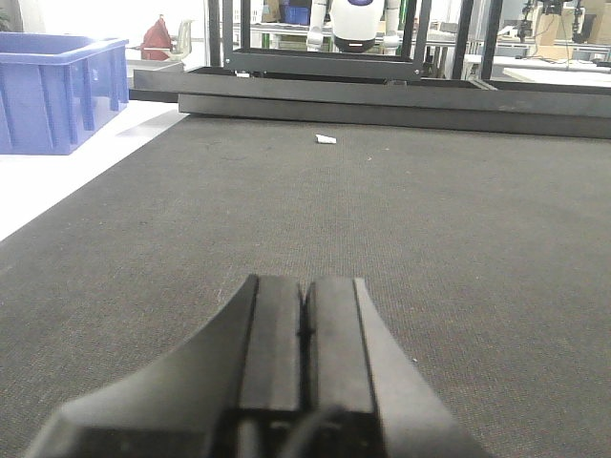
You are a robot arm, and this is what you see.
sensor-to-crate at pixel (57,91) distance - 74.9 cm
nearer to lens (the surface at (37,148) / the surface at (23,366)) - The surface at (23,366)
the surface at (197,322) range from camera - 33.7 cm
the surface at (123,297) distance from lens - 36.3 cm
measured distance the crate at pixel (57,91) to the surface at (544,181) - 74.2 cm
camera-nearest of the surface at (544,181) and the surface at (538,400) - The surface at (538,400)
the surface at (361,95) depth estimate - 90.5 cm
